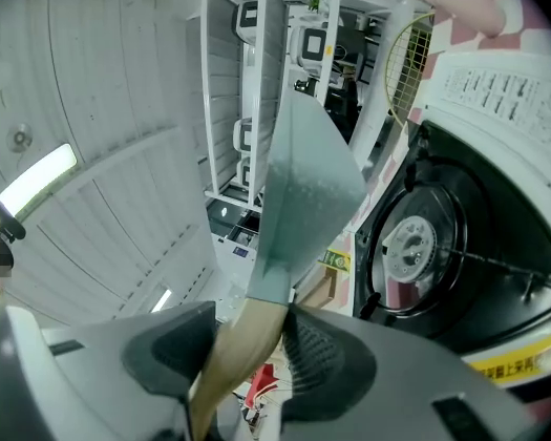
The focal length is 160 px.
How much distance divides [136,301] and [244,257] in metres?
3.306

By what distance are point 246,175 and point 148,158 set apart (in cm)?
136.5

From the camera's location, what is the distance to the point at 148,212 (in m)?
1.858

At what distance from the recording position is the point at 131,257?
1.689m

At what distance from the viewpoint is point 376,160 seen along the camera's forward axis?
5.084 feet

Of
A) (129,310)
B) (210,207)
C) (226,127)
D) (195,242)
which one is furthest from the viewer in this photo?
(210,207)

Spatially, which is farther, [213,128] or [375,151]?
[375,151]

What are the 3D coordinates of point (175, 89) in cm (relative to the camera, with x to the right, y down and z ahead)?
(-118.7, -169.2, 144.2)

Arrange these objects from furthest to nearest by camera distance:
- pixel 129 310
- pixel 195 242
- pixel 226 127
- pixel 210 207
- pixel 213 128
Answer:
pixel 210 207 > pixel 195 242 > pixel 129 310 > pixel 226 127 > pixel 213 128

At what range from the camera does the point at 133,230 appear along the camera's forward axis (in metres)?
1.656

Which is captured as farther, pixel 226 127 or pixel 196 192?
pixel 196 192

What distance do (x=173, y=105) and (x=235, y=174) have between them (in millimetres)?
1279

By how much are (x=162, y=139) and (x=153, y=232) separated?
142.6 centimetres

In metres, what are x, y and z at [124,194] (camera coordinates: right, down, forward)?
(-1.799, -0.340, 1.396)

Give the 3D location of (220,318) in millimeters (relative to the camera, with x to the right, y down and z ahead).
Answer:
(-1250, 2358, 3247)

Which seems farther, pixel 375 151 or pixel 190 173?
pixel 190 173

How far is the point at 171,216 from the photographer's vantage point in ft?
7.815

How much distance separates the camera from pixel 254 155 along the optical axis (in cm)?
125.2

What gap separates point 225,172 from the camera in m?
1.681

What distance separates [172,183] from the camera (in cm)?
217.3

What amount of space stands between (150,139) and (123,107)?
484 millimetres

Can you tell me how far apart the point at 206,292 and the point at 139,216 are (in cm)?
292.6

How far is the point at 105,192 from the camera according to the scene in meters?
1.141
